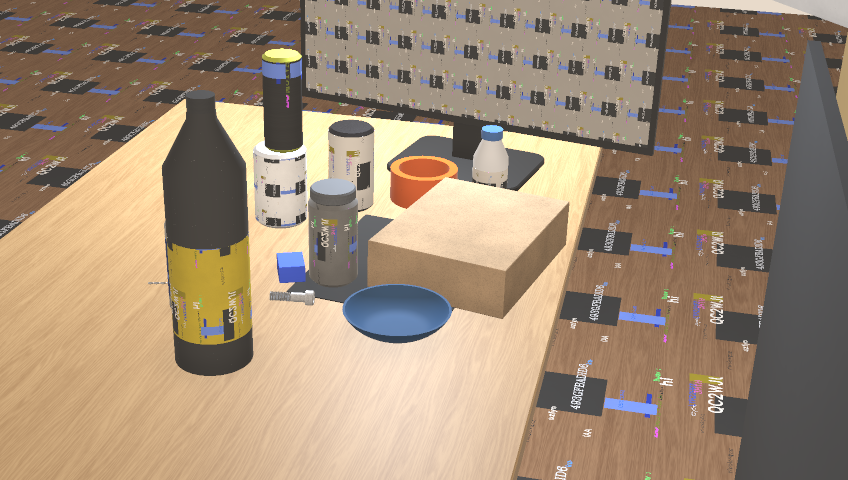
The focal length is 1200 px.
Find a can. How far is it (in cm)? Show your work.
Pixel: (280, 187)
Edges: (279, 153), (281, 228)
Size in pixels = √((281 − 279)² + (228 − 153)²) = 75 px
Actual size ≈ 10.9 cm
Depth = focal length × actual size ÷ size in pixels = 1200 × 10.9 ÷ 75 = 174.4 cm
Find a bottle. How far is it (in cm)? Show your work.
Pixel: (208, 244)
Edges: (201, 90), (212, 375)
Size in pixels = √((212 − 201)² + (375 − 90)²) = 285 px
Actual size ≈ 31.6 cm
Depth = focal length × actual size ÷ size in pixels = 1200 × 31.6 ÷ 285 = 133.1 cm
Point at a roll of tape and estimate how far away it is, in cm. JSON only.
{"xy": [413, 176], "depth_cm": 174.8}
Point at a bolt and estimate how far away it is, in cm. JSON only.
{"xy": [294, 297], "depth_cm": 147.6}
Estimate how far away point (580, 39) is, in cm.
175.8
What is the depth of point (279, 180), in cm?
165.1
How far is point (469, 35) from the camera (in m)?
1.83
